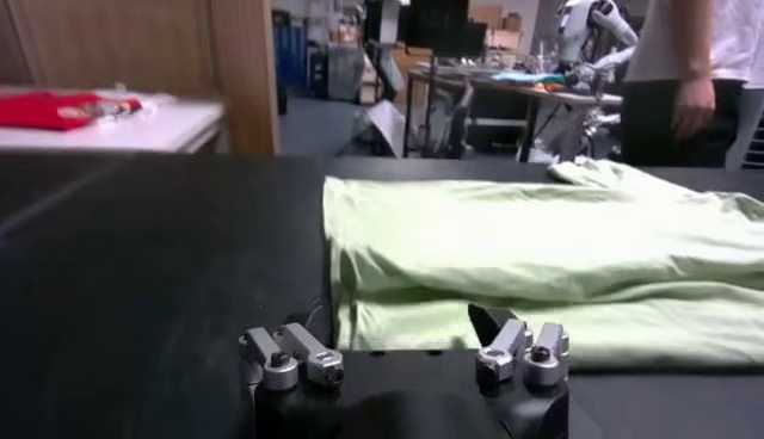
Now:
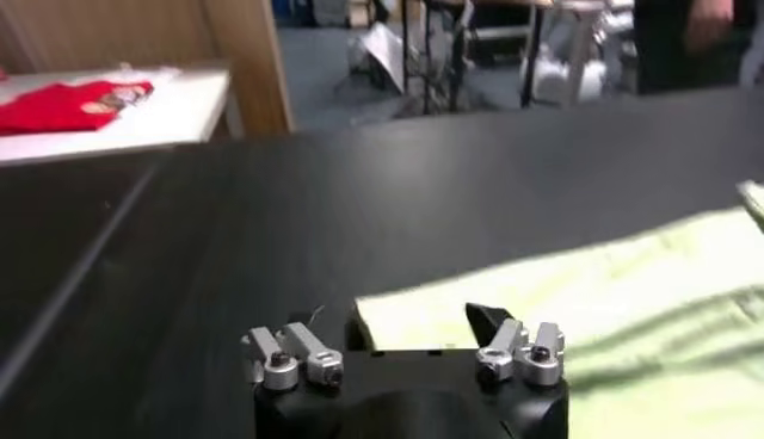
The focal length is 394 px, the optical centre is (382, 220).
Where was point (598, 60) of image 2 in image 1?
[589, 156]
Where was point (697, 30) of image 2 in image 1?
[683, 119]
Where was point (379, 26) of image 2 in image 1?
[384, 102]
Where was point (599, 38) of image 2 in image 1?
[590, 132]
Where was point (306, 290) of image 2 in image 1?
[227, 296]
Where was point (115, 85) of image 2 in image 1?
[102, 98]
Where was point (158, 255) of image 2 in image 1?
[68, 243]
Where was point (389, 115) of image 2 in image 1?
hidden
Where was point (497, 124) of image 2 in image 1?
[482, 170]
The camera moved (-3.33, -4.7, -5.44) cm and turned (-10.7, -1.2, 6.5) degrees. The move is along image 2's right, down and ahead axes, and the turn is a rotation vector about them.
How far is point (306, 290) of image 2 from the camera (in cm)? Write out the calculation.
Match in image 1: (227, 296)
Lens distortion: small
Without the rotation = (227, 296) rotated by (10.7, 1.2, -6.5) degrees = (245, 237)
Parallax in x = 245 − 306 = -61 px
Pixels from centre = 245 − 382 = -137 px
Depth = (focal length × move right − pixels from centre × move ahead) / parallax = (394 × (-3.33) − (-137) × (-5.44)) / (-61) = (-1312.02 − 745.28) / (-61) = -2057.3 / (-61) = 33.7 cm
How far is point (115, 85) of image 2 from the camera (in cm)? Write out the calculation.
Match in image 1: (102, 98)
Lens distortion: small
Without the rotation = (102, 98) rotated by (10.7, 1.2, -6.5) degrees = (78, 49)
Parallax in x = 78 − 115 = -37 px
Pixels from centre = 78 − 382 = -304 px
Depth = (focal length × move right − pixels from centre × move ahead) / parallax = (394 × (-3.33) − (-304) × (-5.44)) / (-37) = (-1312.02 − 1653.76) / (-37) = -2965.78 / (-37) = 80.2 cm
